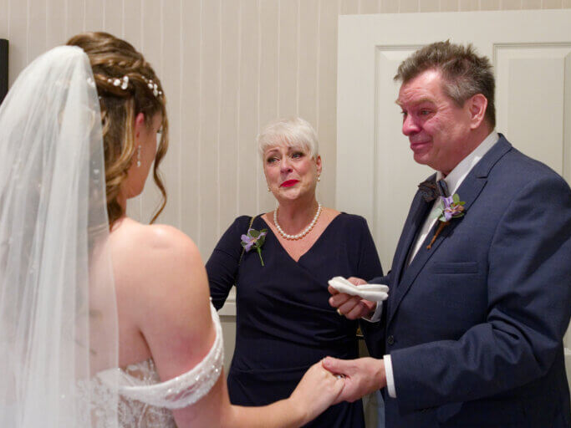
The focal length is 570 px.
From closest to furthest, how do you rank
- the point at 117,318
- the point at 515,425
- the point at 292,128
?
the point at 117,318 → the point at 515,425 → the point at 292,128

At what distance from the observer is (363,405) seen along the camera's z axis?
2.48 meters

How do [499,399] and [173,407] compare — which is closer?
[173,407]

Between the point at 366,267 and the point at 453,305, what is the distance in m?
0.77

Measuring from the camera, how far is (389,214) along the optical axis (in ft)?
8.67

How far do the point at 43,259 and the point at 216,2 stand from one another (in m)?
2.06

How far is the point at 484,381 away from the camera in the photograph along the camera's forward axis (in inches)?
57.8

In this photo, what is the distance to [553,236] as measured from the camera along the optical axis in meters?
1.46

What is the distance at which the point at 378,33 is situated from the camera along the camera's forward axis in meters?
2.59

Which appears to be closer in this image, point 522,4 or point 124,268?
point 124,268

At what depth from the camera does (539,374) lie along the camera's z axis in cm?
148

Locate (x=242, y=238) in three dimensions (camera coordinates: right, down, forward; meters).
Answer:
(-0.19, 0.11, 2.45)

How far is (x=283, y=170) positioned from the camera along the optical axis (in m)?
2.44

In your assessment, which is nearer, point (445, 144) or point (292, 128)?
point (445, 144)

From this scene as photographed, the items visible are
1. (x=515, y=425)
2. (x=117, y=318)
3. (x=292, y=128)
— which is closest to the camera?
(x=117, y=318)

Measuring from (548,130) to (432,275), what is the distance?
49.9 inches

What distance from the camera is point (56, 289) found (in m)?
1.04

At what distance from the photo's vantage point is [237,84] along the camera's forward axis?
2.78m

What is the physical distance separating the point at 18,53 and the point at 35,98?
6.80 feet

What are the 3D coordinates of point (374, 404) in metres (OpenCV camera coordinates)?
(0.41, 0.88, 2.63)

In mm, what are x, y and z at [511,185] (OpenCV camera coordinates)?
(615, -76, 1557)

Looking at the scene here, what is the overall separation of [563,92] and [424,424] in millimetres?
1648

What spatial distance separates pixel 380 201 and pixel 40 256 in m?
1.83
